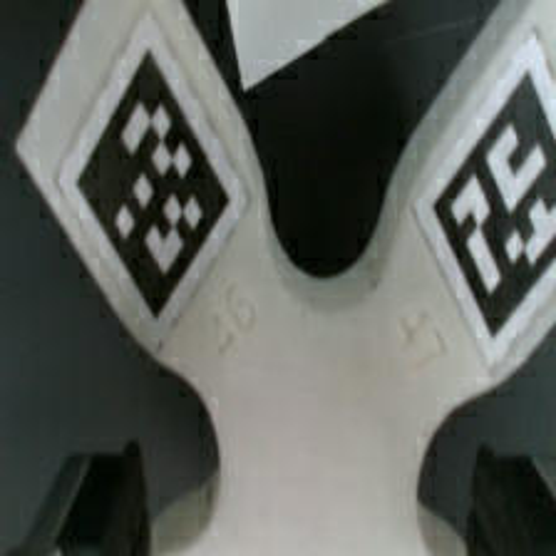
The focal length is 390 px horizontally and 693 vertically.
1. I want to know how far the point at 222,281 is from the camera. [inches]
2.9 inches
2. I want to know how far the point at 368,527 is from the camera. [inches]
3.3 inches
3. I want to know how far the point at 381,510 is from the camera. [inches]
3.2 inches
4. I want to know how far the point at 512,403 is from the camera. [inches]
4.7 inches
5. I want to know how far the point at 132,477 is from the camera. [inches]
3.0 inches
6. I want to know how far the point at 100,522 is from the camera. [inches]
2.7 inches
